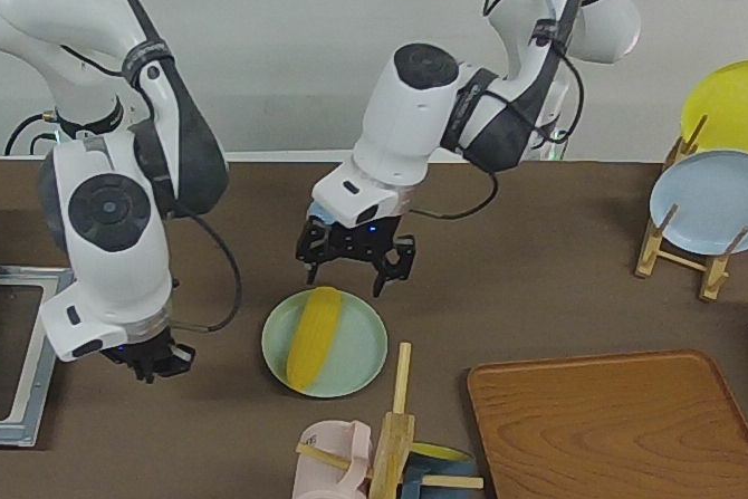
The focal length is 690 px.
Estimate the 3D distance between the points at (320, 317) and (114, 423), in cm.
32.3
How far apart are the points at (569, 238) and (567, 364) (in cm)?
25.3
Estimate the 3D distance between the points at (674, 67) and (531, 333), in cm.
124.2
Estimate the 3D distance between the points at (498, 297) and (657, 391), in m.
0.258
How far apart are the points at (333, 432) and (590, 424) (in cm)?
41.8
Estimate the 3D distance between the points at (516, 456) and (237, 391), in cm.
39.0
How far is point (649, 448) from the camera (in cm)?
92.8
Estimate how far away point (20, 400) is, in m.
0.926
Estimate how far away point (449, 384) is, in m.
0.988
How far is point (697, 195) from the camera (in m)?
1.068
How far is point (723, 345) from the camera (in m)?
1.035
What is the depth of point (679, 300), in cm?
107.9
